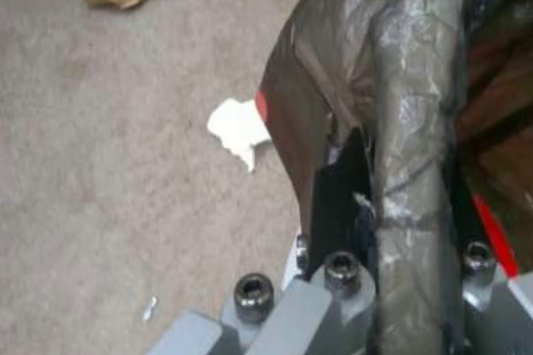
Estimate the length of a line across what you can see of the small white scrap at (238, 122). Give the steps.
Physical size ≈ 8.0 cm
Edges: (220, 104), (259, 143)
Apparent size = √((259 − 220)² + (143 − 104)²) = 55 px
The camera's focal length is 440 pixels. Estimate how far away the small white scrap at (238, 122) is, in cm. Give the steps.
Depth = focal length × physical size ÷ apparent size = 440 × 8.0 ÷ 55 = 64.0 cm
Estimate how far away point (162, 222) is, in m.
0.594
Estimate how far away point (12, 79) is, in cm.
70.4
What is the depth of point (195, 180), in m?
0.628
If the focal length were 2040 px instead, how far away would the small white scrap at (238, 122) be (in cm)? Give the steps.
Depth = focal length × physical size ÷ apparent size = 2040 × 8.0 ÷ 55 = 296.7 cm
